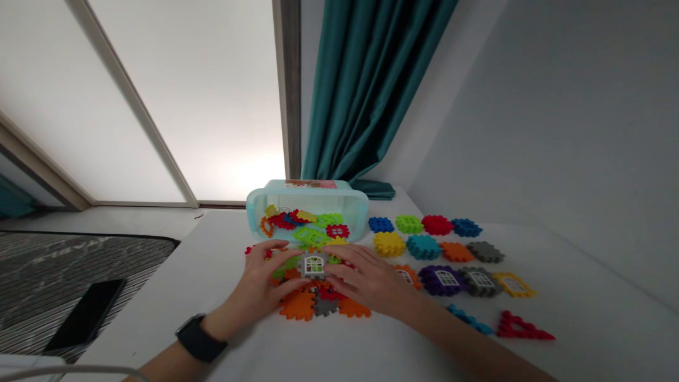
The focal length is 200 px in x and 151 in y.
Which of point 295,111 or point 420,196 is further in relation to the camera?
point 420,196

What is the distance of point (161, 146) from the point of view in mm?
967

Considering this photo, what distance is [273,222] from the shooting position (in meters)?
0.46

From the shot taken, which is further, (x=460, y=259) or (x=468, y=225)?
(x=468, y=225)

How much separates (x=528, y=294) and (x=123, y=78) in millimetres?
1550

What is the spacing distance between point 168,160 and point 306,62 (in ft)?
3.50

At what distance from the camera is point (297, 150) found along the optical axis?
1003mm

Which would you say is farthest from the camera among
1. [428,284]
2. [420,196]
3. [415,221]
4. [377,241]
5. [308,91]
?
[420,196]

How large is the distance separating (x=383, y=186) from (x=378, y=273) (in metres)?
0.94

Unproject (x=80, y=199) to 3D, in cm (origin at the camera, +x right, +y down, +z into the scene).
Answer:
(-204.8, 10.1, 126.4)

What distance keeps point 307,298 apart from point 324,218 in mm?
236

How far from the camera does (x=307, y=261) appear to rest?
31.5 centimetres

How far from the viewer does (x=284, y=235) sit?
0.45 meters

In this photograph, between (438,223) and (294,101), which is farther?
(294,101)

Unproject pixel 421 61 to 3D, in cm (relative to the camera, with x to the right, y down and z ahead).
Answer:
(25.5, -55.1, 65.0)

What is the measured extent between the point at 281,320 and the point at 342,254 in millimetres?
177

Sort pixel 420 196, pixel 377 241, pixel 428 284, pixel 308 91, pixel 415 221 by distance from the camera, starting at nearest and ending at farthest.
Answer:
pixel 428 284 → pixel 377 241 → pixel 415 221 → pixel 308 91 → pixel 420 196

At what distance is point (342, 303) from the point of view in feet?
1.15

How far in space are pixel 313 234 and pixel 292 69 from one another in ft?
2.69

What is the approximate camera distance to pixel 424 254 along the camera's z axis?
1.489 feet

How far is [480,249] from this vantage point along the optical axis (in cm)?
50.0

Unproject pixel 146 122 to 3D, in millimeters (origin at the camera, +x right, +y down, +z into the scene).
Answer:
(-985, -462, 839)

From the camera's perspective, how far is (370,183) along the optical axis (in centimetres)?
117.5
